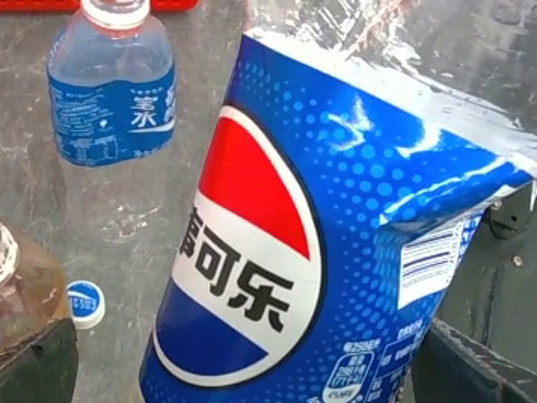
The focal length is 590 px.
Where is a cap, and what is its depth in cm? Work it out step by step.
Pixel: (85, 298)
Edges: (83, 281), (91, 327)
Apparent size = √((91 − 83)² + (327 − 281)²) = 47 px
Actual size ≈ 3.1 cm
Distance from the camera = focal length × actual size ÷ apparent size = 590 × 3.1 ÷ 47 = 38.9 cm
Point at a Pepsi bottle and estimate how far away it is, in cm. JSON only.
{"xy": [433, 41], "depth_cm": 8.6}
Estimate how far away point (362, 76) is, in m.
0.088
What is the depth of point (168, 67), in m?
0.308
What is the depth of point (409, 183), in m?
0.091
